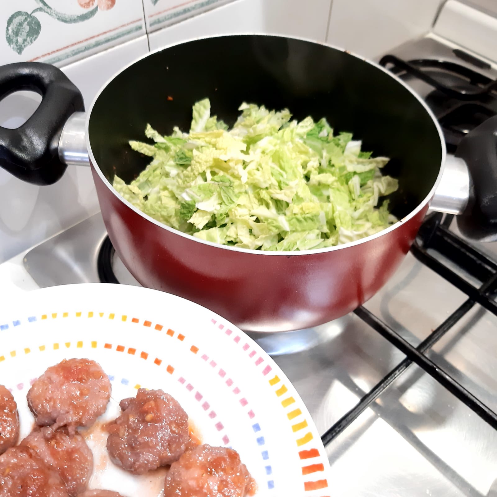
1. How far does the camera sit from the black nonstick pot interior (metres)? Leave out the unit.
0.597
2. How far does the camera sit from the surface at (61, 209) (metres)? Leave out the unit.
0.580
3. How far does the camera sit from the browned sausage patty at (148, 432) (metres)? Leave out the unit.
0.426
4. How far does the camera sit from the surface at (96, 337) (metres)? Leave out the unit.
0.455
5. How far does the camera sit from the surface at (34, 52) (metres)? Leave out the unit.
0.502
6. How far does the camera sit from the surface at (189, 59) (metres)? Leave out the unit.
0.551
